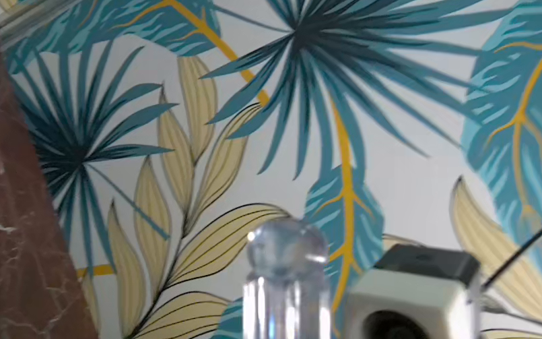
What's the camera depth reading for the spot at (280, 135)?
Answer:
Approximately 72.6 cm
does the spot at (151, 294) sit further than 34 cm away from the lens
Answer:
Yes
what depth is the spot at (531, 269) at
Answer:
Approximately 69.1 cm
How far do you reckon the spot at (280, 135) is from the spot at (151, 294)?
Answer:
Approximately 31.8 cm
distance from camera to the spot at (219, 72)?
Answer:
Approximately 74.5 cm
